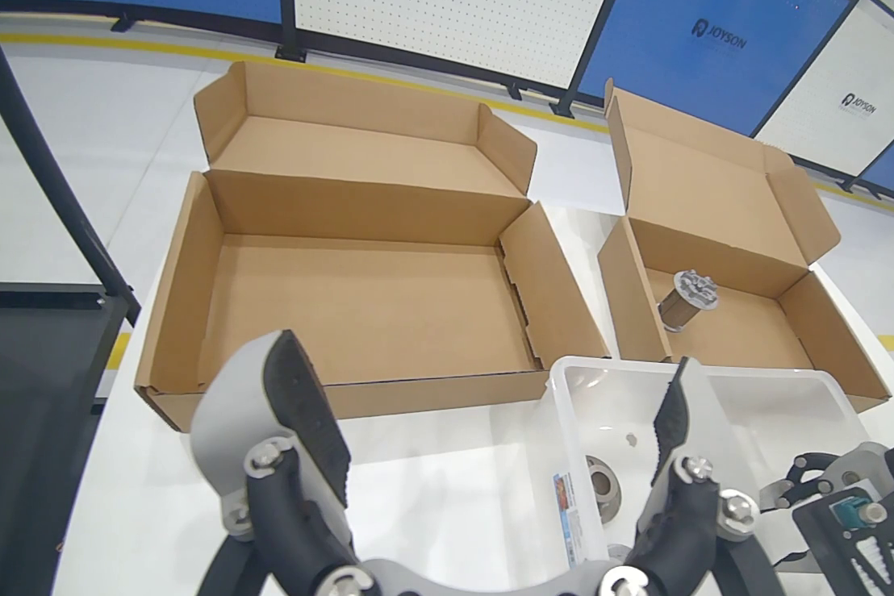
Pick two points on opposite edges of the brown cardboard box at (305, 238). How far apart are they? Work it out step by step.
Real span ≈ 32.9 cm
Edge pixels: (170, 249), (547, 221)
Span in pixels = √((547 - 170)² + (249 - 221)²) = 378 px
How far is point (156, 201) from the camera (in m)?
1.09
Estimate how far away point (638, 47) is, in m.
1.80
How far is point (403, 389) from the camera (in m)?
0.28
